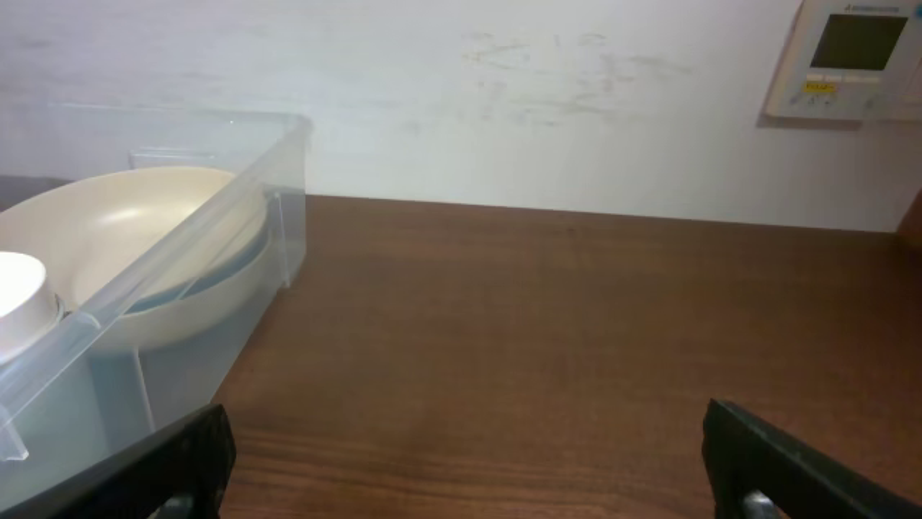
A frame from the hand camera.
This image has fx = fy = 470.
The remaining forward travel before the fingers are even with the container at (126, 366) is 4 inches.
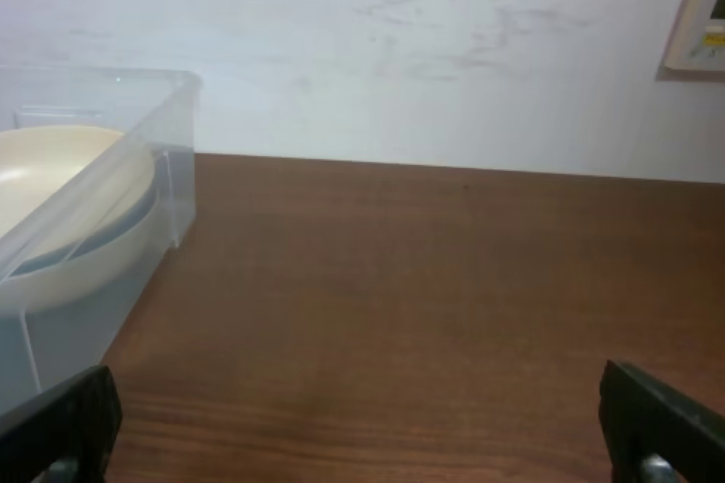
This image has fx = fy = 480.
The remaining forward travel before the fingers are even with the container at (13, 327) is 4 inches.
